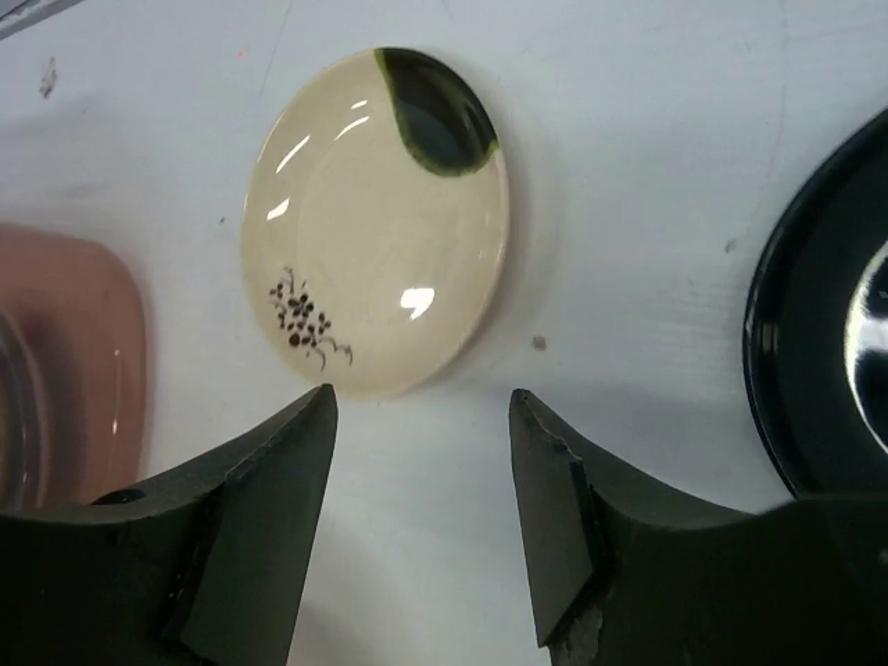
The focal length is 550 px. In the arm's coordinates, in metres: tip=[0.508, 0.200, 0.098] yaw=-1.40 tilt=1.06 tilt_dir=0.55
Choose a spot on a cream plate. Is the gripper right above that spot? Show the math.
Cream plate: pixel (375, 232)
Spot straight below the gripper: (531, 394)
Gap right in the image ≈ -0.076 m
Gap up in the image ≈ 0.072 m
Image right, in the arm's axes = (cos(yaw), sin(yaw)) = (cos(-1.40), sin(-1.40)) = (0.170, -0.985)
Image up, in the arm's axes = (-sin(yaw), cos(yaw)) = (0.985, 0.170)
Move = gap right × image right + gap up × image up = -0.076 × (0.170, -0.985) + 0.072 × (0.985, 0.170) = (0.058, 0.087) m
Target = tip + move = (0.508, 0.200) + (0.058, 0.087) = (0.566, 0.287) m
Distance to move = √(0.058² + 0.087²) = 0.105 m
Lined up (within 0.02 m)? 0.105 ≥ 0.02, so no
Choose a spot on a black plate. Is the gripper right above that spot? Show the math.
Black plate: pixel (815, 357)
Spot straight below the gripper: (531, 394)
Gap right in the image ≈ 0.092 m
Gap up in the image ≈ 0.014 m
Image right, in the arm's axes = (cos(yaw), sin(yaw)) = (cos(-1.40), sin(-1.40)) = (0.170, -0.985)
Image up, in the arm's axes = (-sin(yaw), cos(yaw)) = (0.985, 0.170)
Move = gap right × image right + gap up × image up = 0.092 × (0.170, -0.985) + 0.014 × (0.985, 0.170) = (0.029, -0.088) m
Target = tip + move = (0.508, 0.200) + (0.029, -0.088) = (0.537, 0.112) m
Distance to move = √(0.029² + (-0.088)²) = 0.093 m
Lined up (within 0.02 m)? 0.093 ≥ 0.02, so no
